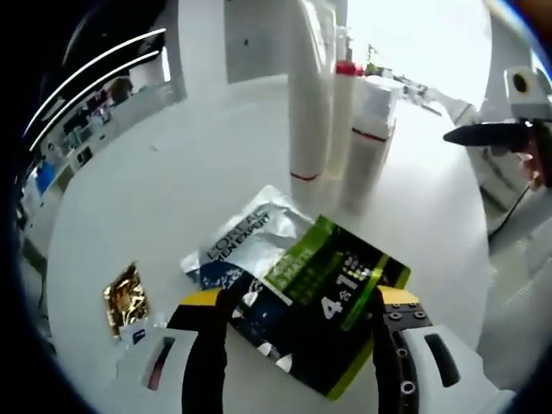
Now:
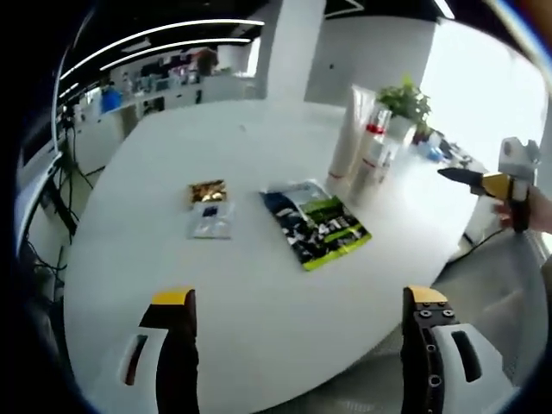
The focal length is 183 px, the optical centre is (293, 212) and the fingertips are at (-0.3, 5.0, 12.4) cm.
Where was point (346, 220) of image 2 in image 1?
[360, 262]
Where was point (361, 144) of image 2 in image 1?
[337, 105]
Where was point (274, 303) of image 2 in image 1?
out of view
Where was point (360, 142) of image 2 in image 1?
[332, 103]
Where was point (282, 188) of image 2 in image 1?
[221, 243]
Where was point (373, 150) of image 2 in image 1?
[368, 107]
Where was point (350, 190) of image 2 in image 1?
[341, 189]
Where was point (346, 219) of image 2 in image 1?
[359, 260]
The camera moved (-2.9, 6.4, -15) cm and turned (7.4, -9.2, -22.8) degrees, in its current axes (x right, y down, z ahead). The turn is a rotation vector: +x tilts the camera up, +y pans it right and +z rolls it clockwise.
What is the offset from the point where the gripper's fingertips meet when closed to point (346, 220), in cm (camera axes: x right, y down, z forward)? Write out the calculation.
Match in image 1: (360, 262)
Lens distortion: small
With the camera's turn undone = (360, 262) rotated by (-7.4, 9.2, 22.8) degrees = (366, 324)
Disparity in y = 324 - 220 = 104 px
Pixels from centre = 324 - 212 = 112 px
Depth = (focal length * move down - pixels from centre * move ahead) / disparity = (183 * 6.4 - 112 * (-15)) / 104 = (1171.2 - (-1680)) / 104 = 2851.2 / 104 = 27.4 cm
Right of the camera ~ 8.1 cm
Down from the camera ~ 1.2 cm
From the fingertips = (right, down, depth) - fingertips = (8.1, 1.2, 27.4) - (-0.3, 5.0, 12.4) = (8.4, -3.8, 15.0) cm
Would the fingertips close on that exact spot? no
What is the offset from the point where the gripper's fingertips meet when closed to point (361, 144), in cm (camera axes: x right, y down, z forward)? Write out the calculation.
Match in image 1: (337, 105)
Lens distortion: significant, but it mostly cancels in the depth
With the camera's turn undone = (337, 105) rotated by (-7.4, 9.2, 22.8) degrees = (400, 159)
Disparity in x = 400 - 361 = 39 px
Pixels from centre = 400 - 293 = 107 px
Depth = (focal length * move right - pixels from centre * move ahead) / disparity = (183 * (-2.9) - 107 * (-15)) / 39 = (-530.7 - (-1605)) / 39 = 1074.3 / 39 = 27.5 cm
Right of the camera ~ 11.3 cm
Down from the camera ~ -11.3 cm
From the fingertips = (right, down, depth) - fingertips = (11.3, -11.3, 27.5) - (-0.3, 5.0, 12.4) = (11.6, -16.3, 15.1) cm
Would the fingertips close on that exact spot? no
